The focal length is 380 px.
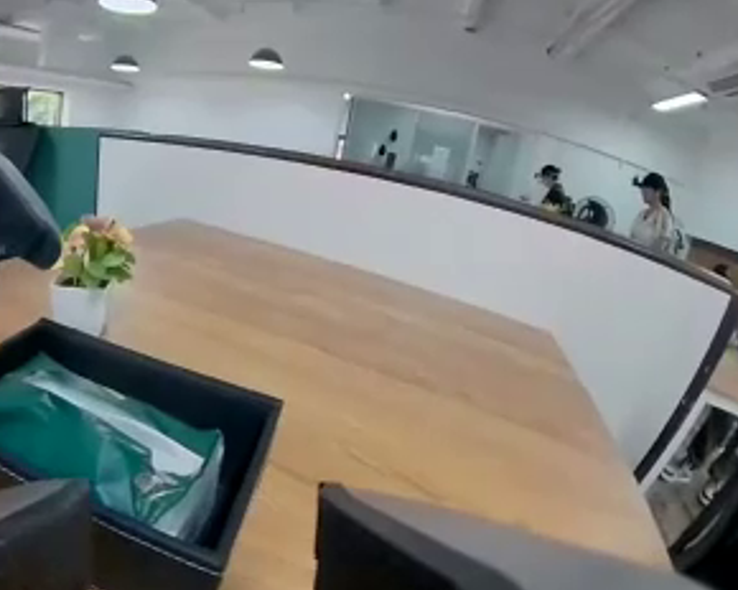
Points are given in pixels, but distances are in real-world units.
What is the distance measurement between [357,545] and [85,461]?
16.4cm

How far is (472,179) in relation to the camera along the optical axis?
6.157 m

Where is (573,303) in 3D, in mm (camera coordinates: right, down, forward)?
(486, 20, 941)

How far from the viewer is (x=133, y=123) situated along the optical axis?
516.6 centimetres

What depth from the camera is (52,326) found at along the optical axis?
22.4cm

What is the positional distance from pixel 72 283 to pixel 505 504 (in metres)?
0.517

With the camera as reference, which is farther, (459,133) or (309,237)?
(459,133)

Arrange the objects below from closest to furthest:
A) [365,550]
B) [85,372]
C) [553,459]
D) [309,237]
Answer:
[365,550]
[85,372]
[553,459]
[309,237]

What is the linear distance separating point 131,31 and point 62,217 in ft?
18.957

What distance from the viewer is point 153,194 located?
3.396 ft

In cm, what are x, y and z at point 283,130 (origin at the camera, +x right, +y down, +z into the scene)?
(-118.1, -254.0, 562.5)

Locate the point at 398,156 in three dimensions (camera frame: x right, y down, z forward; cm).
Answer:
(53.2, -216.4, 617.2)

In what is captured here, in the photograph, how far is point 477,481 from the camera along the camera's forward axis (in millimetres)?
387

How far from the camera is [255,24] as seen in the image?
5165mm

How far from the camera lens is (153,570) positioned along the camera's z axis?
0.444 feet

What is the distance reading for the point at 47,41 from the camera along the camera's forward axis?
3509mm

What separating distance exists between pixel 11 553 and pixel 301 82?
6393 millimetres

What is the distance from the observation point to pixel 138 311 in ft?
1.547

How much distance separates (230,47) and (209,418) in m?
6.596

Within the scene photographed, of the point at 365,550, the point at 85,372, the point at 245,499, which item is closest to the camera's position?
the point at 365,550

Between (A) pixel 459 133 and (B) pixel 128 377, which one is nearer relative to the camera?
(B) pixel 128 377

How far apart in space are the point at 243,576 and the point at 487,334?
0.679 metres

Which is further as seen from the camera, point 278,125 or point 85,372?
point 278,125
